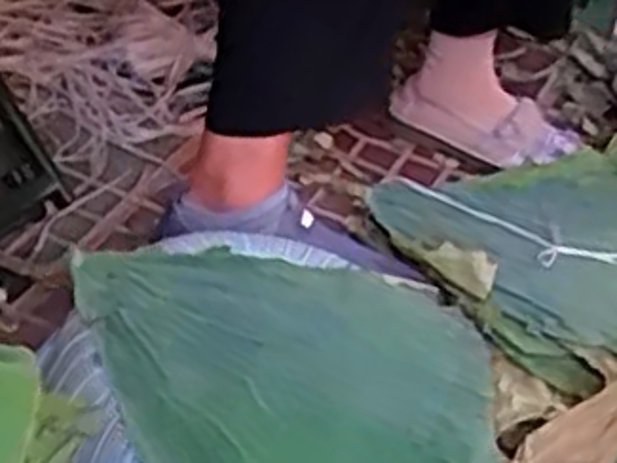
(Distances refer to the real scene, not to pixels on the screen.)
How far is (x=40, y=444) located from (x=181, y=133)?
3.246 ft

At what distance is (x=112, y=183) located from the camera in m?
1.179

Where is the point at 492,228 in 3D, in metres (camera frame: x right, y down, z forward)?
(0.184, -0.003, 1.144)

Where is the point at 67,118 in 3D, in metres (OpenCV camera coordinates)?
(-0.280, -0.132, 1.274)

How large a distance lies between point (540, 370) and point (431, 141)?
0.405 meters

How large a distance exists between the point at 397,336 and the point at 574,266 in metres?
0.318

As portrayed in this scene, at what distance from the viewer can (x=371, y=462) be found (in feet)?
2.415

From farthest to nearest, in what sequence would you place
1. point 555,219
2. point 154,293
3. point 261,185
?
point 555,219 → point 261,185 → point 154,293

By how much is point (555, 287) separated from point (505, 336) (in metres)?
0.098

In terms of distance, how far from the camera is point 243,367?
2.570ft

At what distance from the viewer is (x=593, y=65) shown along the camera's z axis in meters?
1.527

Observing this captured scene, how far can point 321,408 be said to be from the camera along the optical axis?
0.764 meters

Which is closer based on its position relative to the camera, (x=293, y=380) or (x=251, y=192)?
(x=293, y=380)

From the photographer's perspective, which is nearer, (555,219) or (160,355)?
(160,355)

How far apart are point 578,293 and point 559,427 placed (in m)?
0.213

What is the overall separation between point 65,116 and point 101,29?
182 mm

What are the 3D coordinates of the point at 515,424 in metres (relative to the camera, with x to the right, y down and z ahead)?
(0.162, 0.152, 0.892)

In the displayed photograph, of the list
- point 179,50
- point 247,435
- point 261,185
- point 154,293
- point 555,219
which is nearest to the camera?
point 247,435

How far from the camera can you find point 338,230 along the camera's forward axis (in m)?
1.160

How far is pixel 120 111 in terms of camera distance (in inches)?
51.41

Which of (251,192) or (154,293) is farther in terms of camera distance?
(251,192)

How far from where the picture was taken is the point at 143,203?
3.822ft

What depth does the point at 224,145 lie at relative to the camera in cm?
100.9
